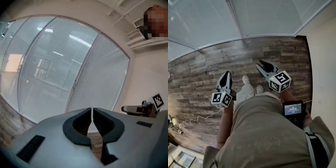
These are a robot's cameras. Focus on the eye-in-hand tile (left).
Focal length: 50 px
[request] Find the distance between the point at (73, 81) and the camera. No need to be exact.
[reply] 80 cm
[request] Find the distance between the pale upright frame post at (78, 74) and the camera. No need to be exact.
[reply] 81 cm
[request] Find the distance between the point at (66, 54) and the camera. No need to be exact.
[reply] 74 cm
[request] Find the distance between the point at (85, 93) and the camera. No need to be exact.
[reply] 87 cm
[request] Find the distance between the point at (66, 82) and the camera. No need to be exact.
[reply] 79 cm
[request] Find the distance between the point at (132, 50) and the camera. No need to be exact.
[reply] 98 cm
